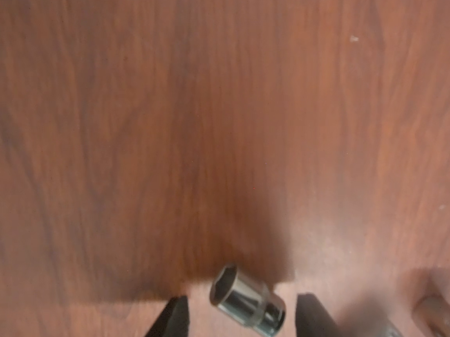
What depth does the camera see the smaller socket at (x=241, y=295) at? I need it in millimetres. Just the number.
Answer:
90
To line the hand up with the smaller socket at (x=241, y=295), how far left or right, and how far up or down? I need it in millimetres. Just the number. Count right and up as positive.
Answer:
[-1, 7]
